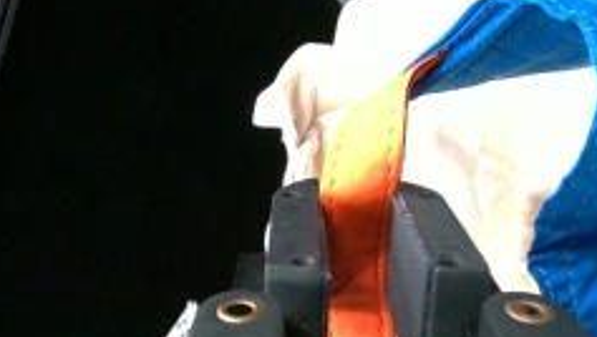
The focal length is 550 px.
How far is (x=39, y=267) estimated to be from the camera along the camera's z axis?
1.148 meters

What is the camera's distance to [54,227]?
3.824 feet

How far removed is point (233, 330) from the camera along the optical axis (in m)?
0.069

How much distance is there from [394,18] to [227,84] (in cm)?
78.3

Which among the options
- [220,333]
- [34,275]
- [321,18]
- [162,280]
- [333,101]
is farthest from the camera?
[321,18]

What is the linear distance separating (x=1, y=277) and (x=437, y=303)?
1225 millimetres

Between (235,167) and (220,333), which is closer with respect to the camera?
(220,333)

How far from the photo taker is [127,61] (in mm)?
1259

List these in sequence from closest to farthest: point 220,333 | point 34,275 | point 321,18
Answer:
1. point 220,333
2. point 34,275
3. point 321,18

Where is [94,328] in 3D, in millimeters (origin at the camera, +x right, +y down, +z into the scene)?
(-453, 356, 1203)

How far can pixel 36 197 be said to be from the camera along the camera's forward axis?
1148mm

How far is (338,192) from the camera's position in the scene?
4.78 inches

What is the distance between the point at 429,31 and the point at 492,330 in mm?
583

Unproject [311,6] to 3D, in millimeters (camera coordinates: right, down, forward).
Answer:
(37, -458, 1567)

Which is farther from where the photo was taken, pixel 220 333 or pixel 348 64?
pixel 348 64

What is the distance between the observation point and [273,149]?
1.460m

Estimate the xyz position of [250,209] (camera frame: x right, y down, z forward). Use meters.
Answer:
(-0.123, 0.109, 1.418)

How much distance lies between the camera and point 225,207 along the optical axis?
1.380 meters

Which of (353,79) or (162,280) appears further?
(162,280)

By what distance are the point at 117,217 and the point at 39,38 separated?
412mm

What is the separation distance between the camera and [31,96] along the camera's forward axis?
1150 millimetres

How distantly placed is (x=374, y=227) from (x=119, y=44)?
124.4 cm

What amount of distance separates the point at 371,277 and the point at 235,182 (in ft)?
4.232
